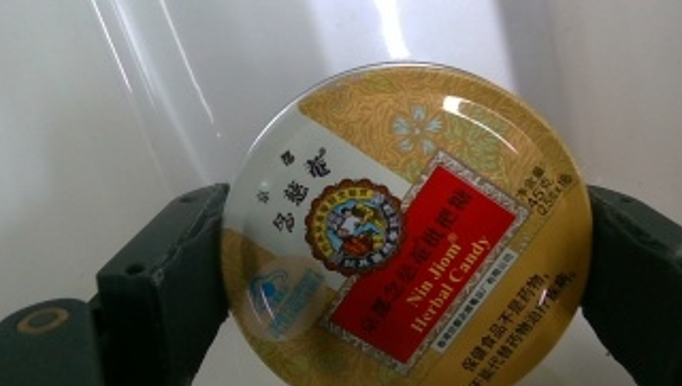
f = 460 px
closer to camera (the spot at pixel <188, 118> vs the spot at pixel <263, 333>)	spot at pixel <263, 333>
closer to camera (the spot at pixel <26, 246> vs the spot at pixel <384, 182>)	spot at pixel <384, 182>
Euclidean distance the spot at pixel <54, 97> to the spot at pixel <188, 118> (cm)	4
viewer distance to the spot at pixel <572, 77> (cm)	17
